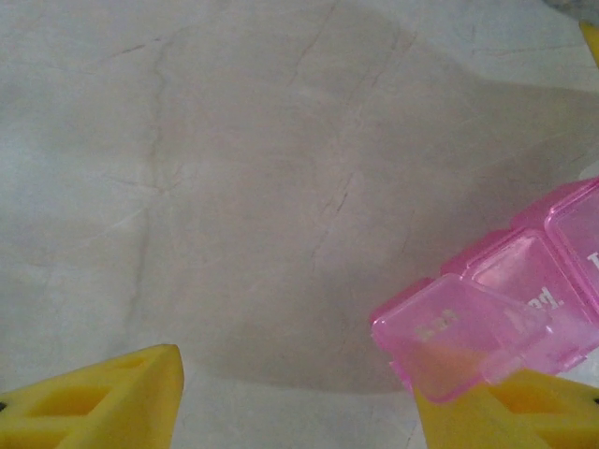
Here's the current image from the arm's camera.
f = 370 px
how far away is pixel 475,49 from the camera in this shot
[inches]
5.7
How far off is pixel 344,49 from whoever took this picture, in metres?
0.150
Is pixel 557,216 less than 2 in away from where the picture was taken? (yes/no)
no
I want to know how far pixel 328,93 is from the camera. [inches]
5.8
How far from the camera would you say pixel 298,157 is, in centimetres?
14.3
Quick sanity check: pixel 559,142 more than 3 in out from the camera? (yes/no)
yes
